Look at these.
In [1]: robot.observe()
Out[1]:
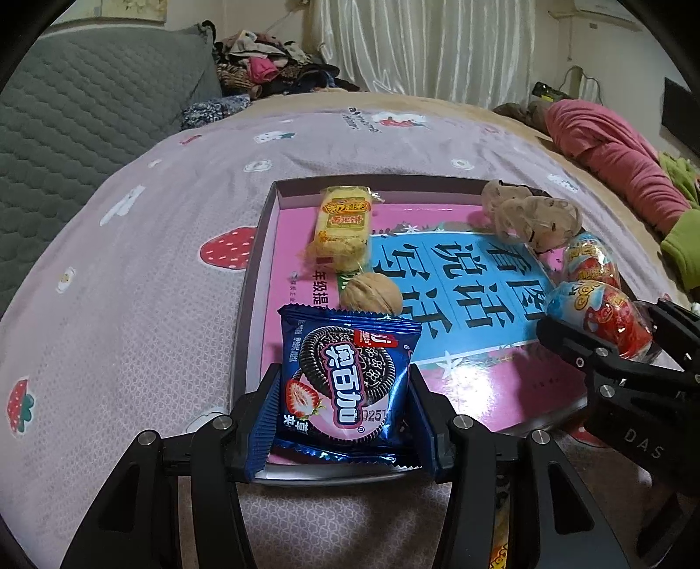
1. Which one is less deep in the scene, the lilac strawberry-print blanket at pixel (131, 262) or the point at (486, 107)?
The lilac strawberry-print blanket at pixel (131, 262).
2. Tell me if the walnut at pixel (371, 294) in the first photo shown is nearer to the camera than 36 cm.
Yep.
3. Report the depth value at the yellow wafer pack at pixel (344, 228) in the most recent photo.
17.9 cm.
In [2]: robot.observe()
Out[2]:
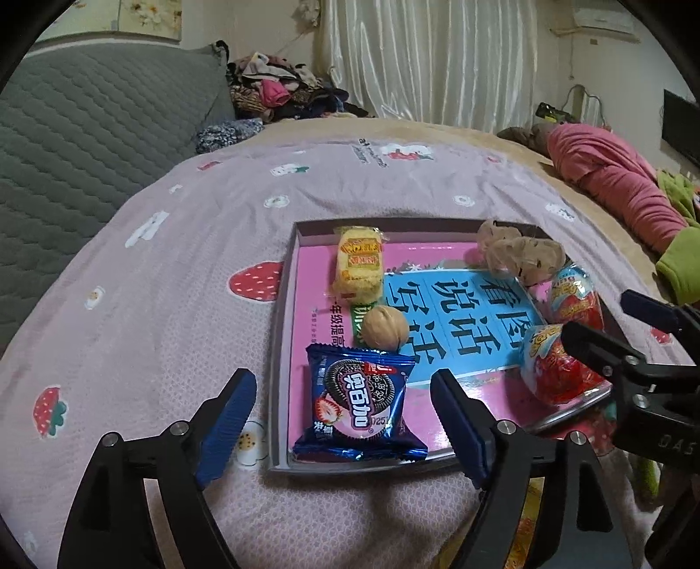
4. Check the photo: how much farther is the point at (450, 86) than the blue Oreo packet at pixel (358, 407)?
161.1 cm.
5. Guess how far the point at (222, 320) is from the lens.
20.9 cm.
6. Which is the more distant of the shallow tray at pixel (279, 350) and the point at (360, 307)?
The point at (360, 307).
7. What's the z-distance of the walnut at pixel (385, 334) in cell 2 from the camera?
17.4 cm.
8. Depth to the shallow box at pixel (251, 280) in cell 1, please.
15.0 cm.
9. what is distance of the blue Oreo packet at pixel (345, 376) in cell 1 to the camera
10.3 cm.
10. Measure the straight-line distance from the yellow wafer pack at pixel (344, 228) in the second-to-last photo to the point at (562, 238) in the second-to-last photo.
18.2 cm.
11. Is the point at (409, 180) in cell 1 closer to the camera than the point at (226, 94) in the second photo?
Yep.
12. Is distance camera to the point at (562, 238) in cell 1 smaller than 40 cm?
Yep.
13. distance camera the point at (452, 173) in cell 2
44.7 cm.
